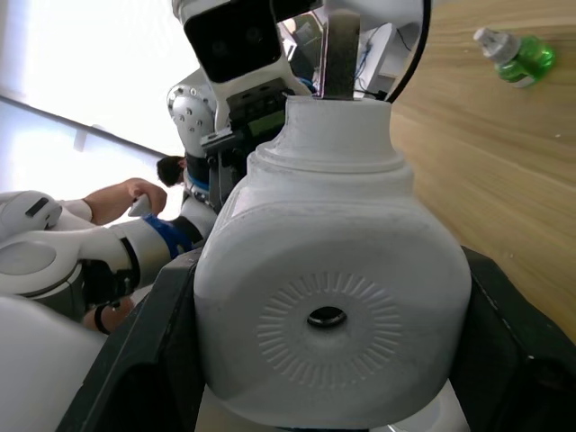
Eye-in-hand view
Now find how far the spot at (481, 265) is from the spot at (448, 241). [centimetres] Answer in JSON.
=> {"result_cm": 1.5}
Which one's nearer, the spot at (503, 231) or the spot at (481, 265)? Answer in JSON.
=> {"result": "spot at (481, 265)"}
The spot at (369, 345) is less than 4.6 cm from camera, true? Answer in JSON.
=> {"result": false}
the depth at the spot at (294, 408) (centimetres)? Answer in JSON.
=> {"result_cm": 7.8}
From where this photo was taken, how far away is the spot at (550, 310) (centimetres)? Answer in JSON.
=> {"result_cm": 26.9}
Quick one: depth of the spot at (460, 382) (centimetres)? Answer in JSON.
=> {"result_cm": 7.6}
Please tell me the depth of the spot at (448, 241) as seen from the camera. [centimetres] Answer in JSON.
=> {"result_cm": 6.9}
